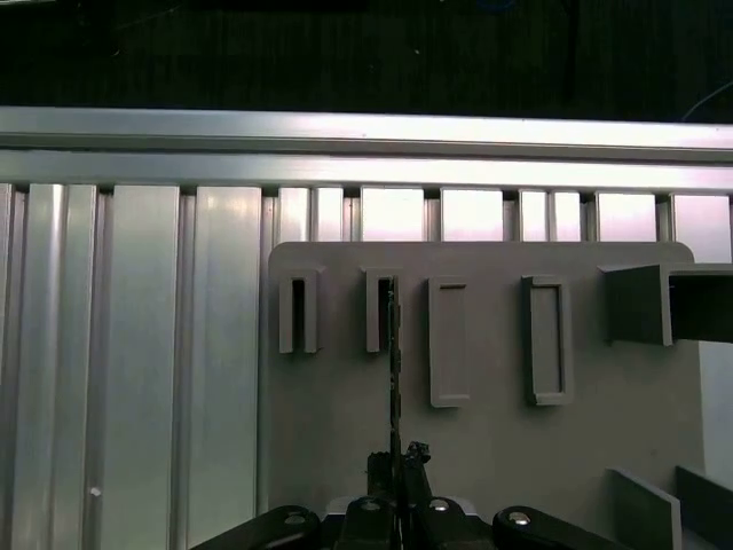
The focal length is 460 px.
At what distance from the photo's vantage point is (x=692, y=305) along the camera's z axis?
0.663 ft

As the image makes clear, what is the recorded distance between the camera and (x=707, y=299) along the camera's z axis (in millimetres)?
195

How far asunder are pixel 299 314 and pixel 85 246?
110 mm

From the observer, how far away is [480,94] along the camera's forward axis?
42.27 inches

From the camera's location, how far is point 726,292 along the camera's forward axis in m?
0.18

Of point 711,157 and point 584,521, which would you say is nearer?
point 584,521

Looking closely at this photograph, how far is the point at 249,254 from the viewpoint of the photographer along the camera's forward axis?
0.710ft

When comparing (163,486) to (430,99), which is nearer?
(163,486)

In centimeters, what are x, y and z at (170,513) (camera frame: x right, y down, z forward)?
(-9.0, 10.8, 20.8)

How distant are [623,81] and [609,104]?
7.3cm

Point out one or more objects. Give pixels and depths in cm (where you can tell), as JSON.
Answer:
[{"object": "grey holder block", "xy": [481, 448], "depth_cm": 21.1}, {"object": "ram", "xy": [392, 356]}]

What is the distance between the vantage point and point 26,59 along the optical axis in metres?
1.02

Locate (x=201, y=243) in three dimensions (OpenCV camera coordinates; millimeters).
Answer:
(-78, -18, 217)

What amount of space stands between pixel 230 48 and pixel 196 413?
105.1 centimetres

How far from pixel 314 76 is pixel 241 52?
0.18 metres

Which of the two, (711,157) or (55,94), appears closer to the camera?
(711,157)

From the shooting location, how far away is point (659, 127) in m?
0.23

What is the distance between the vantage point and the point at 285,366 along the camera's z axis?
20.9 cm
